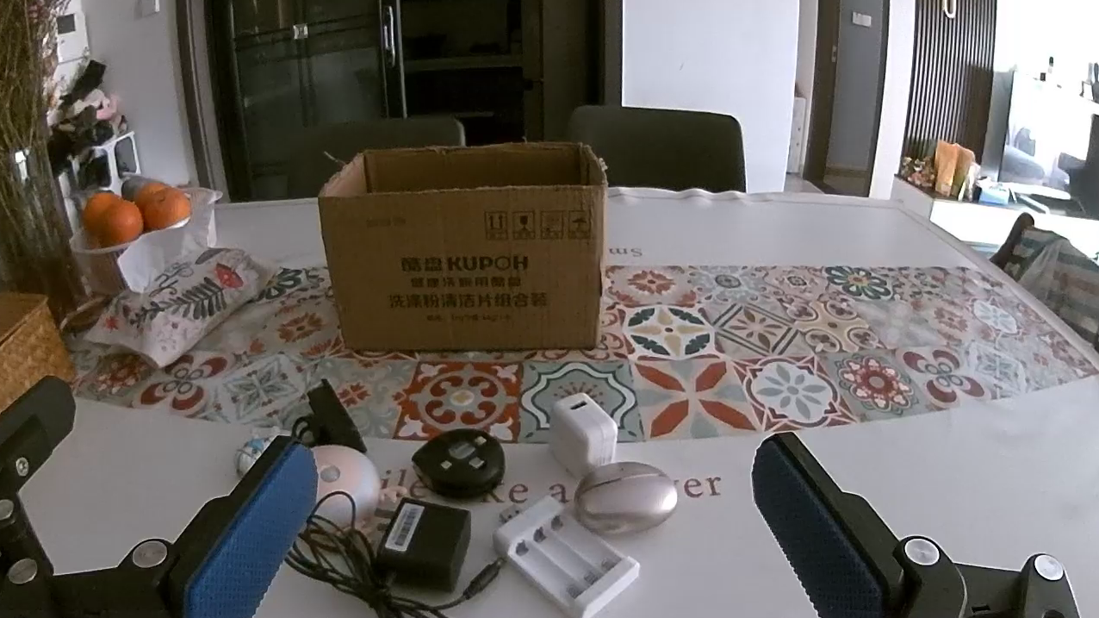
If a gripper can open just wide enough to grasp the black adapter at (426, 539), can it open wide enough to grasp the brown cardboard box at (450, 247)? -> No
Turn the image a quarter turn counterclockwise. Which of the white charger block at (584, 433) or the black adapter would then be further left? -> The white charger block
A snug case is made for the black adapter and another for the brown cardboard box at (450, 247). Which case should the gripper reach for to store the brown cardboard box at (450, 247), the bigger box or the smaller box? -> The bigger box
